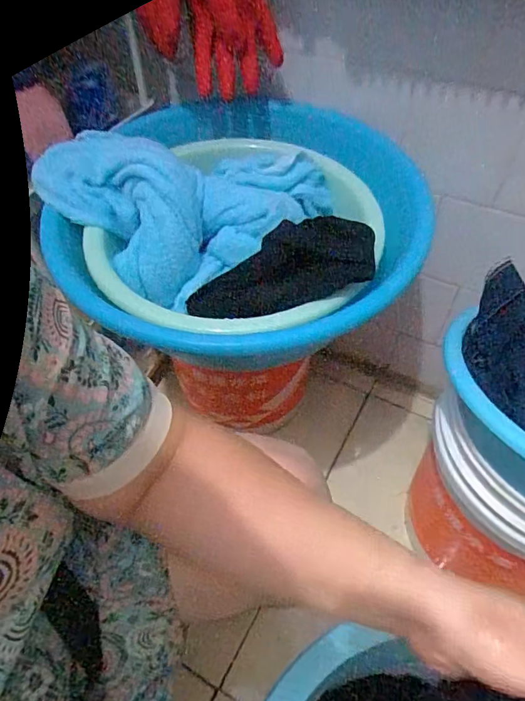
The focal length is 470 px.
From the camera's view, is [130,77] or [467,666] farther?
[130,77]

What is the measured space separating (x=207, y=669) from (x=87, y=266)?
608 millimetres

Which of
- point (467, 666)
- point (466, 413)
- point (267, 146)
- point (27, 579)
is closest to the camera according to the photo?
point (467, 666)

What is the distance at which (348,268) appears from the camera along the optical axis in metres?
0.504

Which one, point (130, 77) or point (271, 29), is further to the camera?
point (130, 77)

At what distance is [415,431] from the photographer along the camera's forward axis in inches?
37.98

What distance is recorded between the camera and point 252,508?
32.2 centimetres

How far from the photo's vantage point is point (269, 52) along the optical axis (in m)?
0.621

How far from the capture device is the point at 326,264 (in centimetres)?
51.5

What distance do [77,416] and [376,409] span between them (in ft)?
2.629

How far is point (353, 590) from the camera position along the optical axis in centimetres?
29.4

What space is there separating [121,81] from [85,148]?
201mm

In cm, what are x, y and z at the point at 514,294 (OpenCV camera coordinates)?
(27.4, -6.1, 51.6)

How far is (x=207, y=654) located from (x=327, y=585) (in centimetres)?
52.9

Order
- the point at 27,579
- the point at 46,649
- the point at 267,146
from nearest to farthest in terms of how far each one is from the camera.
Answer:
the point at 27,579 → the point at 46,649 → the point at 267,146

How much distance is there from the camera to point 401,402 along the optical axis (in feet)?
3.211

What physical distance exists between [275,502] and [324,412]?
2.392ft

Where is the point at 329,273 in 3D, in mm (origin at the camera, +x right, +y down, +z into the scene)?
(73, -84, 515)

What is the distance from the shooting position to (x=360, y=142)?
2.049 feet

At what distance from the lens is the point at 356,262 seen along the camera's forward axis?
0.498 m

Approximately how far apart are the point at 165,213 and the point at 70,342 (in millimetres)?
309

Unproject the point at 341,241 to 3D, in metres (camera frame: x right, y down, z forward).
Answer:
(0.085, -0.118, 0.509)

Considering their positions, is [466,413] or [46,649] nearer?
[46,649]
